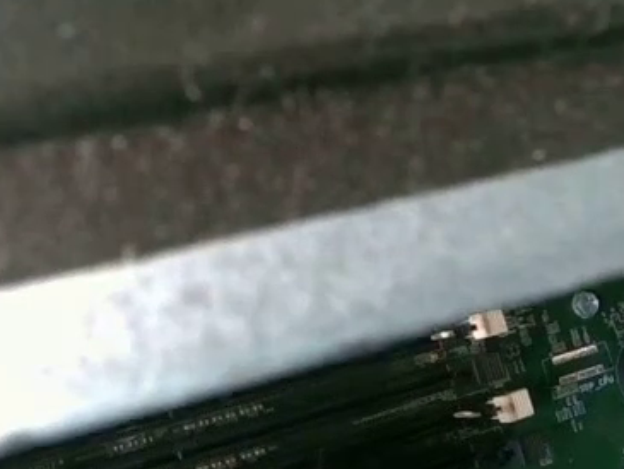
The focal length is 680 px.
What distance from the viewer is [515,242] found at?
27mm

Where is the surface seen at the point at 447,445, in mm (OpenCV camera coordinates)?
(34, 53, 173)

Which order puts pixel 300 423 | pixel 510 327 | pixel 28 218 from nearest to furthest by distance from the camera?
1. pixel 28 218
2. pixel 300 423
3. pixel 510 327

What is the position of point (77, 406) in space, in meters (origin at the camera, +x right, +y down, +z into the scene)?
(-0.008, 0.006, 0.022)

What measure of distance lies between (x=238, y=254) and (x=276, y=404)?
0.492 ft

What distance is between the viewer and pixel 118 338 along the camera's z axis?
2.3cm

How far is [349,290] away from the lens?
2.5 centimetres

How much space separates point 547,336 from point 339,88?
0.592ft

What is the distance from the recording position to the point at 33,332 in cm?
2.2

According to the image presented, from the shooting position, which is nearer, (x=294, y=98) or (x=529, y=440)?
(x=294, y=98)

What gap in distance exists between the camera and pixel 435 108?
27 millimetres

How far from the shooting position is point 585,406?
7.42 inches

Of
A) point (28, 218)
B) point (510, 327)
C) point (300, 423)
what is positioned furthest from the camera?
point (510, 327)

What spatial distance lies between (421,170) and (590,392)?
0.606ft

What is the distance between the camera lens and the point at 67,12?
2.3 centimetres

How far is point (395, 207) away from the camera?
0.086ft

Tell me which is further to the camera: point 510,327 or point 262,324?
point 510,327

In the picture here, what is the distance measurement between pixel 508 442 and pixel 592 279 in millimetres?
160

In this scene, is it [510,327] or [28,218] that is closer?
[28,218]

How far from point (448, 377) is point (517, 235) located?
0.151m

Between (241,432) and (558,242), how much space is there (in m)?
0.148

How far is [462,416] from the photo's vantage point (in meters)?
0.174

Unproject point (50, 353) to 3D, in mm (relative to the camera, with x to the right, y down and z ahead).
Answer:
(-8, 4, 22)
